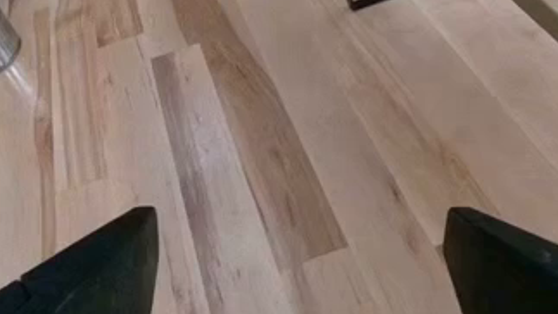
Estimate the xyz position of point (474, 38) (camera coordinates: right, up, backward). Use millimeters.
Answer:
(150, 91, -432)

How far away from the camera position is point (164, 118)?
432 mm

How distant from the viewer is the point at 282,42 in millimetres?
467

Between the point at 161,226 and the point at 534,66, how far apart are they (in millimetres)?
285

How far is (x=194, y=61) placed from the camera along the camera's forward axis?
0.469 m

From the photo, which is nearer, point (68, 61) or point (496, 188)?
point (496, 188)

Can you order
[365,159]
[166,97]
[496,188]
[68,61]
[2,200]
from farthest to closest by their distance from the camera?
[68,61]
[166,97]
[2,200]
[365,159]
[496,188]

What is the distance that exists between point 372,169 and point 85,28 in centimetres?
32.0

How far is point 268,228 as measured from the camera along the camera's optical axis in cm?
35.5

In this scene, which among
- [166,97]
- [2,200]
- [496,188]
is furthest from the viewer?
[166,97]

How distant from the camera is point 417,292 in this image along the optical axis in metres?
0.314

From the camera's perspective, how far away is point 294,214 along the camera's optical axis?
0.359 m

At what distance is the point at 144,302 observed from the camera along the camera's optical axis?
3.76 inches

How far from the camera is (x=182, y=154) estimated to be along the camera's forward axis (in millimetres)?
406

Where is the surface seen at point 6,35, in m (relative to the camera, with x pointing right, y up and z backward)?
(-0.253, 0.113, -0.505)

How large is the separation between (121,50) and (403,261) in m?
0.312

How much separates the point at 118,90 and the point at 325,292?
250 mm

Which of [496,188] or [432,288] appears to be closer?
[432,288]

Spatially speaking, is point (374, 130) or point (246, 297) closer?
point (246, 297)

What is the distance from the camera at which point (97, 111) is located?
44.9 cm

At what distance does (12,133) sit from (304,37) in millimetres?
253

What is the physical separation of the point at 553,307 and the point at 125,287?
0.199ft

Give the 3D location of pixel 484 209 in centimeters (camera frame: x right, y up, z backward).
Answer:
(12.2, -3.1, -34.0)
